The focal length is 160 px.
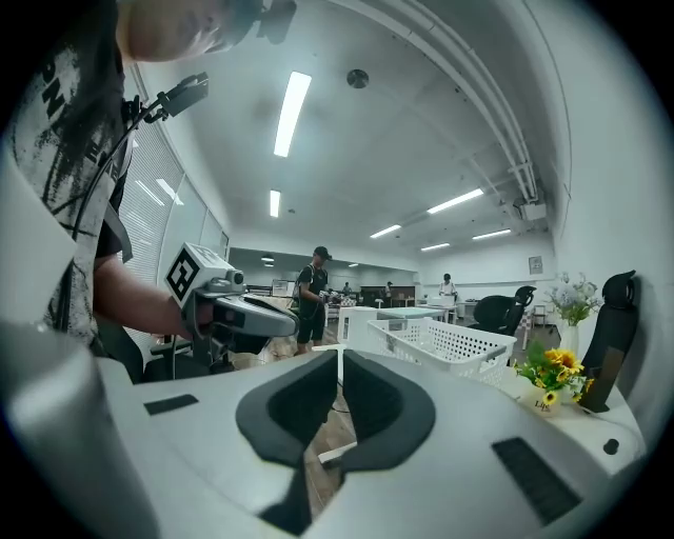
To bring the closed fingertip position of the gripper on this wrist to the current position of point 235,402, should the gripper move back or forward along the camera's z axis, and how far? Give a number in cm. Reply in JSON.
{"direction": "back", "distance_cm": 6.4}

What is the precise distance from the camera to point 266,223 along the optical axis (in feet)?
16.186

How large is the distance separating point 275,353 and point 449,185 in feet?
16.753

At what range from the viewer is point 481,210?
139.10 inches

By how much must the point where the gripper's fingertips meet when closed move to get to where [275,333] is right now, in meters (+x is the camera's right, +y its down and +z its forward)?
(-0.070, 0.022, 0.072)

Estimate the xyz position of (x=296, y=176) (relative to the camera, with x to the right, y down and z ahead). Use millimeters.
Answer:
(-1025, -2306, 3431)

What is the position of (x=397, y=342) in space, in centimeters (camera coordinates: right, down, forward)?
(13.2, 16.0, 33.0)

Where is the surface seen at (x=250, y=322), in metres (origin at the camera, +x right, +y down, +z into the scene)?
(-0.106, 0.061, 0.171)

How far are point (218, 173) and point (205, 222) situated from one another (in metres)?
1.615

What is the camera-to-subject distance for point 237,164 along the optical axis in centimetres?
284.8

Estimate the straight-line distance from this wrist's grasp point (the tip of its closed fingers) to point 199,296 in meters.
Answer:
0.174

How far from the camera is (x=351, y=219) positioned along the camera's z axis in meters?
5.509

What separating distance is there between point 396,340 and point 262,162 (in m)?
4.055

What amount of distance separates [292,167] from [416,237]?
211.10 inches

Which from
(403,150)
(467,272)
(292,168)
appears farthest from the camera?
(467,272)

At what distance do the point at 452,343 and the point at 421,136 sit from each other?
3.196m

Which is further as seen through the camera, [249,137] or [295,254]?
[295,254]

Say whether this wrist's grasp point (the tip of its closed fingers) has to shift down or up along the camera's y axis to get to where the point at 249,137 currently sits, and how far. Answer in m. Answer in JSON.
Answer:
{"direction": "up", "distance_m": 2.543}

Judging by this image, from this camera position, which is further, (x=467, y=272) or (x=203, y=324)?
(x=467, y=272)

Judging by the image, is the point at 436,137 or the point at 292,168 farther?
the point at 292,168

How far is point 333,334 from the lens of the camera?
3745 mm

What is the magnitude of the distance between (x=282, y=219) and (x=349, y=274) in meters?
3.229

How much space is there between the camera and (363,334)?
709 mm

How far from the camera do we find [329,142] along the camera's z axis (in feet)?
8.040

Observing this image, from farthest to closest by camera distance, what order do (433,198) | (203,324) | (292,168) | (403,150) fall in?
(433,198)
(292,168)
(403,150)
(203,324)

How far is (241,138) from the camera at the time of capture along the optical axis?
2.177 metres

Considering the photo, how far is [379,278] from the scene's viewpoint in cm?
618.0
